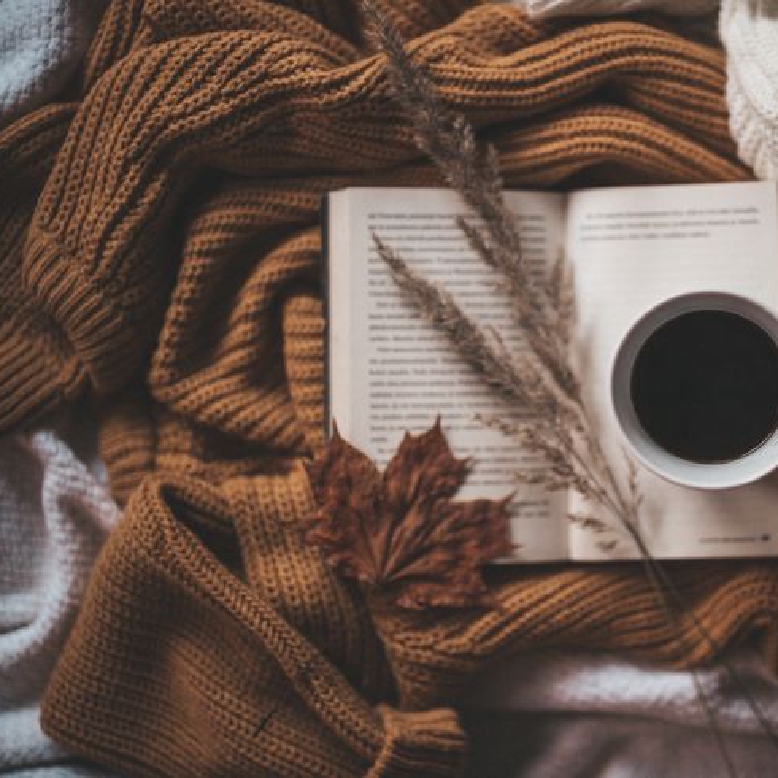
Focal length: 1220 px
Q1. Looking at the picture, what's the actual width of the book page at (419, 356)? Give it in mm. Tell me briefly.
A1. Roughly 144 millimetres.

Q2. Give the true size of the book page at (419, 356) along its longest axis. Give it in mm. Tell me briefly.
A2. close to 213 millimetres

Q3. distance camera the book page at (419, 356)
Give it in mm. Tell me briefly.
A3. I'd estimate 661 millimetres.

Q4. How long do you think the knit sweater cuff at (81, 311) is? Give it in mm. Tell me briefly.
A4. It measures roughly 93 millimetres.

